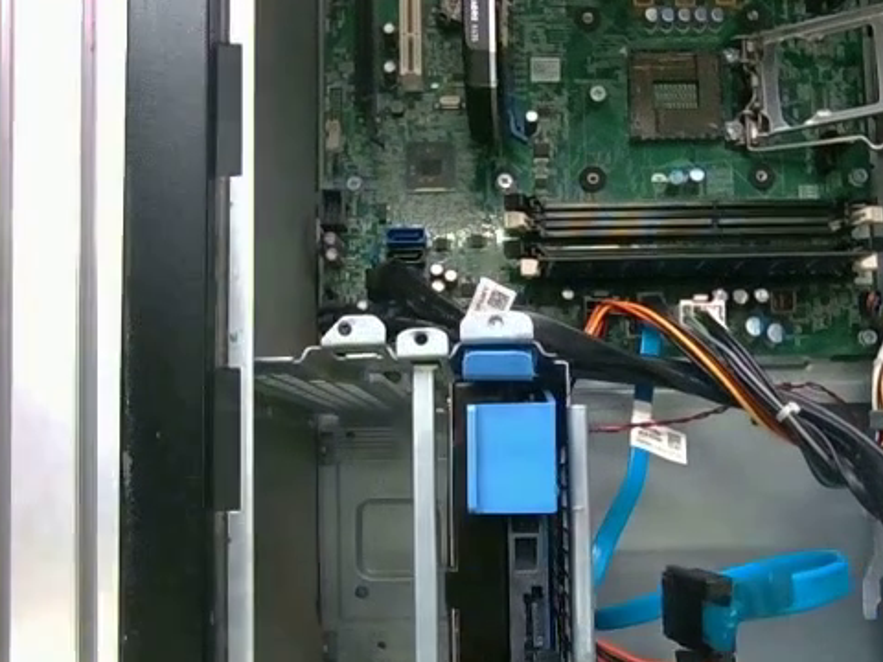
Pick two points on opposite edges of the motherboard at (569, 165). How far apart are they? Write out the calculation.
Real size ≈ 24.2 cm
Edges: (324, 165), (872, 165)
Size in pixels = 872 - 324 = 548 px
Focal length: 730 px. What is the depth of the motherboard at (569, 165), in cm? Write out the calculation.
Distance = focal length · real size / size in pixels = 730 · 24.2 / 548 = 32.2 cm
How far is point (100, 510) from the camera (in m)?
0.33
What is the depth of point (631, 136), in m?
0.32
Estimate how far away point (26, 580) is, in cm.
32.8
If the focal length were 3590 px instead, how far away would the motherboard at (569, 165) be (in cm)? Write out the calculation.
Distance = focal length · real size / size in pixels = 3590 · 24.2 / 548 = 158.5 cm
